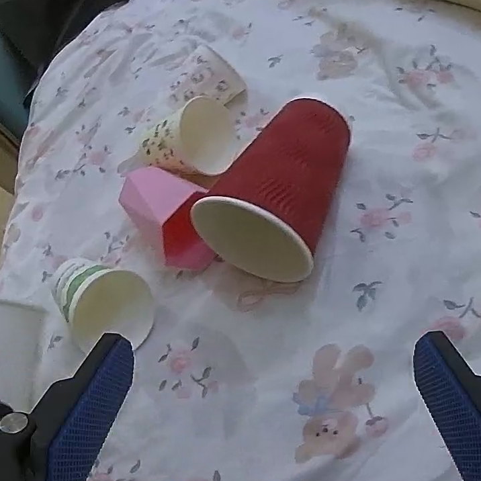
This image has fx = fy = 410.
Assuming grippers parked at each side edge of the image and the closer one picks things up, will the right gripper pick up the white cup at pixel (97, 300)?

no

If tape were laid horizontally from the left edge of the picture, which would it reach using less tape, the white cup at pixel (97, 300) or the red cup at pixel (261, 215)?

the white cup

If rows were numbered upward starting from the bottom edge, which of the red cup at pixel (261, 215) or the white cup at pixel (97, 300) would be in a higher-numbered row?

the red cup

